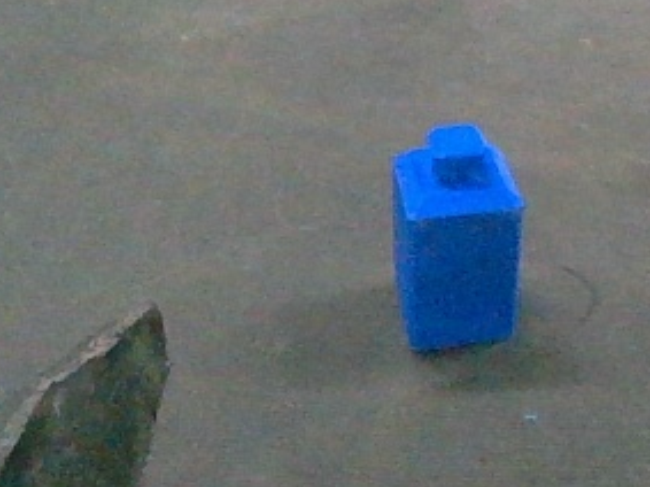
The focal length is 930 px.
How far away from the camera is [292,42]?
2.188 feet

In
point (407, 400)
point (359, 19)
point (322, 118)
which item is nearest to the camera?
point (407, 400)

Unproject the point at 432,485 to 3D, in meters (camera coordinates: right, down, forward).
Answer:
(0.040, 0.088, 0.344)

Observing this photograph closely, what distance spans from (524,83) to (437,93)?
59 mm

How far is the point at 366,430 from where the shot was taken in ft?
1.203

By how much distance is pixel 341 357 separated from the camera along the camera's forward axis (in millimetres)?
399

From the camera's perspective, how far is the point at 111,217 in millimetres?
498

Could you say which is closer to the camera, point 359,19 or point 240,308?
point 240,308

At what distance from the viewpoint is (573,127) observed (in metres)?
0.541

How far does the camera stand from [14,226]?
49.8 centimetres

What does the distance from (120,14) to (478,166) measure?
0.441 metres

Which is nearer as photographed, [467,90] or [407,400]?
[407,400]

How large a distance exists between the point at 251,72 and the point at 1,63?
17.2 cm

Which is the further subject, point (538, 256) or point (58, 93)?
point (58, 93)

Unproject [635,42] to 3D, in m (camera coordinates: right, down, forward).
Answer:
(0.223, -0.144, 0.637)

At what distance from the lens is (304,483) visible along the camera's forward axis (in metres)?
0.350

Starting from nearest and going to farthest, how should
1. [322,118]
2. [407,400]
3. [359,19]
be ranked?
[407,400] < [322,118] < [359,19]

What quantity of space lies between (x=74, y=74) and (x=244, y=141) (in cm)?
15.6

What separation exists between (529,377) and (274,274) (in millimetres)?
133

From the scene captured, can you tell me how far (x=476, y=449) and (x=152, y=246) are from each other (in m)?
0.199

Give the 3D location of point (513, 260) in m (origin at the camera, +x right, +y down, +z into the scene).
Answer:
(0.076, 0.007, 0.371)

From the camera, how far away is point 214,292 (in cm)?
44.1

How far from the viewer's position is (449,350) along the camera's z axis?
397 millimetres
